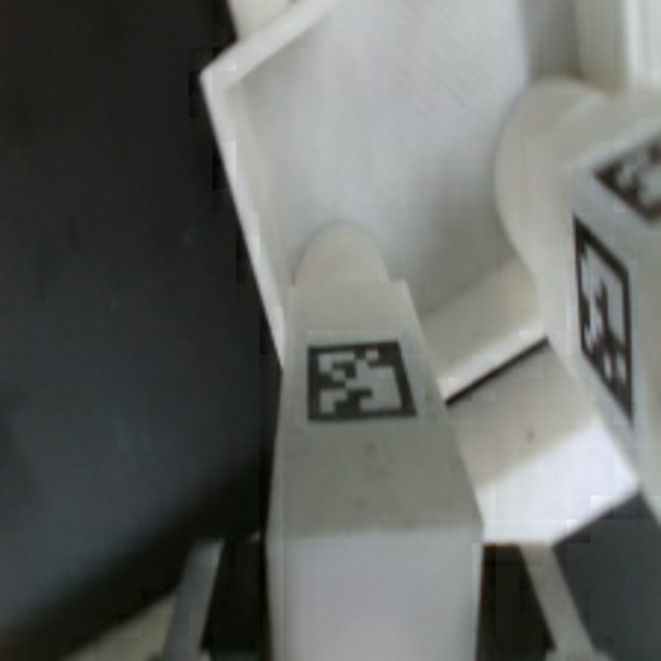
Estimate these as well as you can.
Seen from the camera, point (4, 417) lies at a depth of 160 mm.
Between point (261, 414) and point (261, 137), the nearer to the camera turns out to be point (261, 137).
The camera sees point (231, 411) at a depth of 163 mm.
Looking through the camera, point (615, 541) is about 184 mm away.
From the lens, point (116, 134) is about 141 mm away.
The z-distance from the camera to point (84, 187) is 144 mm.
